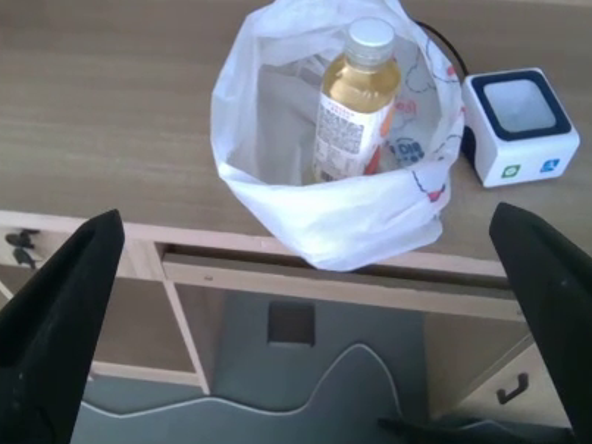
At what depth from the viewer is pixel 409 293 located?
0.577 meters

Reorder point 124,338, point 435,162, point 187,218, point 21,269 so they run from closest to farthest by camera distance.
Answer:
1. point 435,162
2. point 187,218
3. point 21,269
4. point 124,338

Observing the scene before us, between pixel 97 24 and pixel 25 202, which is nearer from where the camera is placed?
pixel 25 202

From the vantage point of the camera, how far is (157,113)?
0.577 m

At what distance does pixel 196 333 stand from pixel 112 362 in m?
0.272

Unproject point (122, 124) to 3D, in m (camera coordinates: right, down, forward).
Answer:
(-0.203, -0.114, 0.563)

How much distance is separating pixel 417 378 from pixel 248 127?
838 mm

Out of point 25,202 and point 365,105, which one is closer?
point 365,105

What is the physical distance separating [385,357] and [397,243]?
75.4 centimetres

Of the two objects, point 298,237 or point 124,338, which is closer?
point 298,237

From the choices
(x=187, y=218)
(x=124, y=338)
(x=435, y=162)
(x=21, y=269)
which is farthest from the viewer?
(x=124, y=338)

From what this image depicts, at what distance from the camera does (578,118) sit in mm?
622

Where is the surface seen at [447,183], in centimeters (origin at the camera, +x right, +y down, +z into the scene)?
(14.2, -3.6, 47.4)

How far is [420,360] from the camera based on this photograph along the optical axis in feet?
3.754

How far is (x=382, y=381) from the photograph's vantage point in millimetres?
1110

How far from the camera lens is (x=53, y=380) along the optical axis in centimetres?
8.6

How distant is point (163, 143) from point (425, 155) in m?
0.285

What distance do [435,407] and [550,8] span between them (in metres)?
0.760

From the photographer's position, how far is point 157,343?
3.317 feet

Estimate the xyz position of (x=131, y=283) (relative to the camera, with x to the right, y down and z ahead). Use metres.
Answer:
(-0.372, 0.139, 1.076)

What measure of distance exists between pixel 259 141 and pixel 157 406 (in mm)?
763

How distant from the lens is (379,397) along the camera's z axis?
1.087 meters

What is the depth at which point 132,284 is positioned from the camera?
42.34 inches
